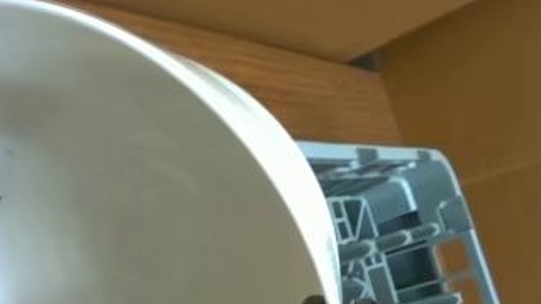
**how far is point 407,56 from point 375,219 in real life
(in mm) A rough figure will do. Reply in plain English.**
They're about 286 mm apart.

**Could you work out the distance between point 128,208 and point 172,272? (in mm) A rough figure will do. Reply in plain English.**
About 19 mm.

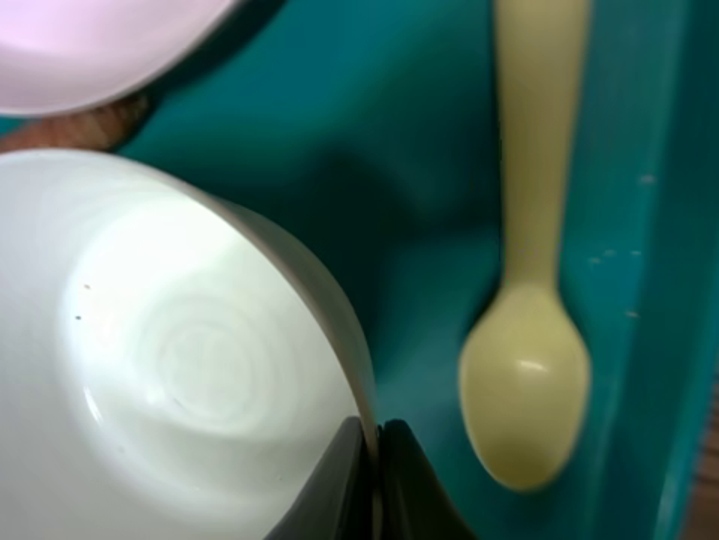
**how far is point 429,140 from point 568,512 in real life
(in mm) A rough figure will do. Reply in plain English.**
They're about 117 mm apart.

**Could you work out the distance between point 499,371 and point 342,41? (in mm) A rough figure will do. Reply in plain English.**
About 93 mm.

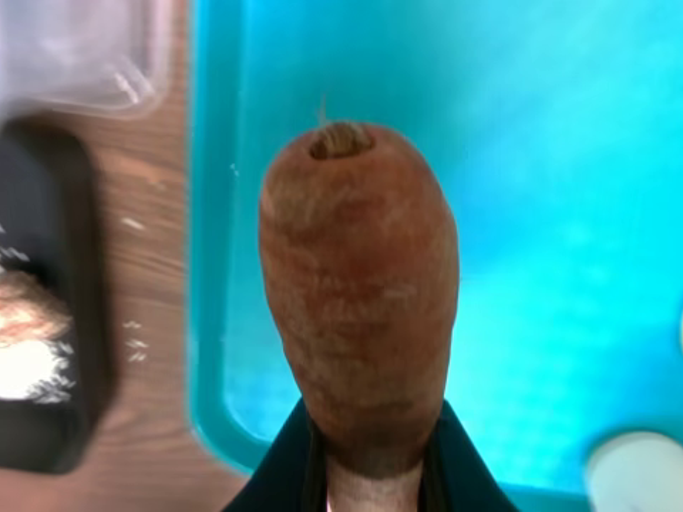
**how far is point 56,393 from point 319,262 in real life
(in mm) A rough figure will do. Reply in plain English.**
They're about 291 mm apart.

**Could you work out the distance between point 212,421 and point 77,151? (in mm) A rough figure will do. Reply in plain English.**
About 161 mm.

